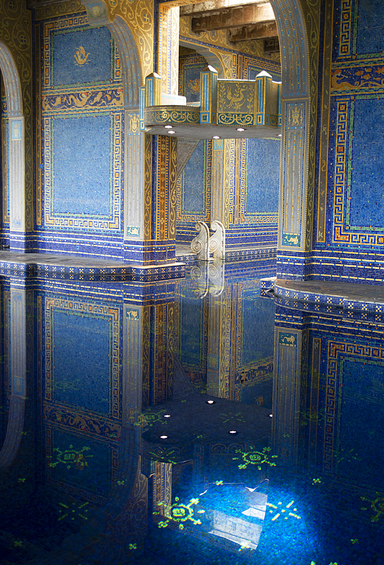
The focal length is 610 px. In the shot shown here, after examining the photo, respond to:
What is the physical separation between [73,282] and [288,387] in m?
4.89

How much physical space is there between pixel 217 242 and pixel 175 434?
894 centimetres

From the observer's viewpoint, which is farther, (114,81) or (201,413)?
(114,81)

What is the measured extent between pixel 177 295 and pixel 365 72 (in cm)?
361

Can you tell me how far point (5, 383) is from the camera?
3883mm

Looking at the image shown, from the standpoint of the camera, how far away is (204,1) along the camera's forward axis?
949cm

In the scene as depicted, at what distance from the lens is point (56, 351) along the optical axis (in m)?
4.69

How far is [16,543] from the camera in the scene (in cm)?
210

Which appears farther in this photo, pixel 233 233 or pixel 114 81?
pixel 233 233

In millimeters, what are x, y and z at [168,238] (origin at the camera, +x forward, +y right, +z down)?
(9593, -373, -696)

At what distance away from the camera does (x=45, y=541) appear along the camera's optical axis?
2.11 metres

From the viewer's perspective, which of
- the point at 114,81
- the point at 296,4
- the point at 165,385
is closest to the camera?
the point at 165,385

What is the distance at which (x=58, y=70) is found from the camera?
10.4 m

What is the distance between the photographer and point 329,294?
6.73m

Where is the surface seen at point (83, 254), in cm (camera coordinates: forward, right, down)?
(1035, -185, -48)

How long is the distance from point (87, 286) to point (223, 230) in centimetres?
458

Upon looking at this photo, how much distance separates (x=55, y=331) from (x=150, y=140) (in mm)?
4655

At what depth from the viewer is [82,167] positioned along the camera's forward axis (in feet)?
33.6

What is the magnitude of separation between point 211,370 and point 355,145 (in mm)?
4353

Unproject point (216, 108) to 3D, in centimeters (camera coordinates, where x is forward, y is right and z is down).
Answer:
(824, 34, -237)

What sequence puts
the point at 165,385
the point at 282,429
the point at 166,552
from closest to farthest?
the point at 166,552 → the point at 282,429 → the point at 165,385

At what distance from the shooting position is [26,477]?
2.60 meters
